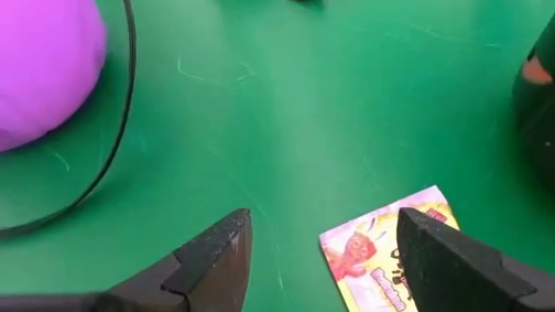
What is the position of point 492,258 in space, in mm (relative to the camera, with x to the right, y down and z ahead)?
(43, 21, 69)

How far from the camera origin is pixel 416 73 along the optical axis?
0.867 feet

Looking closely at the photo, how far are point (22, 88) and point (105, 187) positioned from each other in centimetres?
7.2

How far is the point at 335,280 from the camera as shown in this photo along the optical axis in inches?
7.77

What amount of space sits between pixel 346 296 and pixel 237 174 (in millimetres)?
99

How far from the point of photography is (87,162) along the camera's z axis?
9.54 inches

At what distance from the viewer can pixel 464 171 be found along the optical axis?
0.225 m

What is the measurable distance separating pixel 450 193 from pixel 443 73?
9.7 cm

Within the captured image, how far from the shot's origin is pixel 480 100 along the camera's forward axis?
25.0 cm

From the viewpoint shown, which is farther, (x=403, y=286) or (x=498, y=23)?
(x=498, y=23)

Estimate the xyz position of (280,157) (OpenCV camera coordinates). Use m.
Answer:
(0.002, 0.001, 0.237)

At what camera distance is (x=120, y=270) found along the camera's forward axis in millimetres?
207

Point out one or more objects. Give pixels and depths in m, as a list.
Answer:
- green mat (324, 114): 0.251 m
- yellow candy (387, 273): 0.194 m

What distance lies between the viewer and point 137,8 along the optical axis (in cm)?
31.2

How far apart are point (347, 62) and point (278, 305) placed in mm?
180

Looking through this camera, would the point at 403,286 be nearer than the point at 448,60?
Yes

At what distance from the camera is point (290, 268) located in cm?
20.2

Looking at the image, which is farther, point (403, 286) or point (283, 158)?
point (283, 158)
